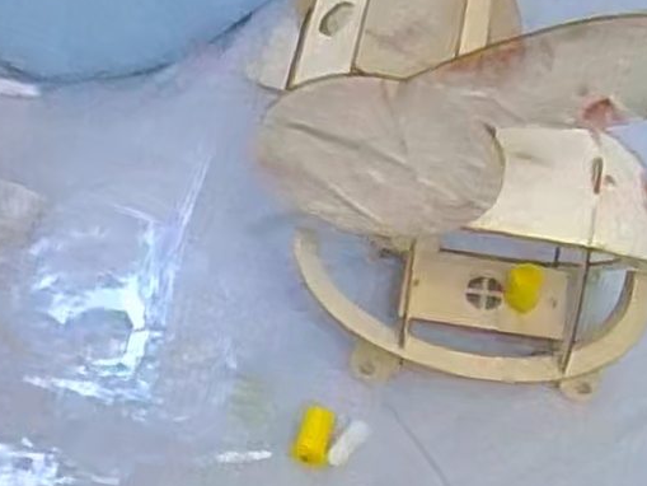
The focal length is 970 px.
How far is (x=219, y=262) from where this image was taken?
0.64 meters

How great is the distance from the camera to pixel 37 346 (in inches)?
24.38

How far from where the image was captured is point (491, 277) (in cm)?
59.1

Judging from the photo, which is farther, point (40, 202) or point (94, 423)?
point (40, 202)

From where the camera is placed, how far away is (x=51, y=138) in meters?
0.72

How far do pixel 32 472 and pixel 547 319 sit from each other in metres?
0.32

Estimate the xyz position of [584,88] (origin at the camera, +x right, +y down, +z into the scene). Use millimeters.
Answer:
(101, -60, 374)

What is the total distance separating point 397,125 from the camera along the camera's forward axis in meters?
0.41

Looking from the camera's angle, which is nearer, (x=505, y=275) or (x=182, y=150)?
(x=505, y=275)

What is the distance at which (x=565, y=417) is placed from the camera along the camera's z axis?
56.7 cm

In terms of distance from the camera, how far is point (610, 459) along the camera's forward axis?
556 millimetres

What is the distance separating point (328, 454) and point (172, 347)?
12.4cm

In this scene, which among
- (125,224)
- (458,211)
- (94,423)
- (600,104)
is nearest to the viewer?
(600,104)

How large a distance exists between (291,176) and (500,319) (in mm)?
202

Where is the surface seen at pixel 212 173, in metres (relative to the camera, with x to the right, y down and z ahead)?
(-0.077, -0.048, 0.685)

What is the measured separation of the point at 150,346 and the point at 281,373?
85 mm

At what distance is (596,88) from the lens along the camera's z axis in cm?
37.2

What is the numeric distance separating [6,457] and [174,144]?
0.25 m

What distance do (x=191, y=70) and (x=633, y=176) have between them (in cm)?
38.5

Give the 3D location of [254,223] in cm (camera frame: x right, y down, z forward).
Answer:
(-4.6, -1.3, 65.6)

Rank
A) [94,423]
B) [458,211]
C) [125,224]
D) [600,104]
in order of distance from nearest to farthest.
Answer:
1. [600,104]
2. [458,211]
3. [94,423]
4. [125,224]

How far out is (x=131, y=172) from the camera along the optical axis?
2.279 feet

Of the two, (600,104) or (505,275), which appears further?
(505,275)
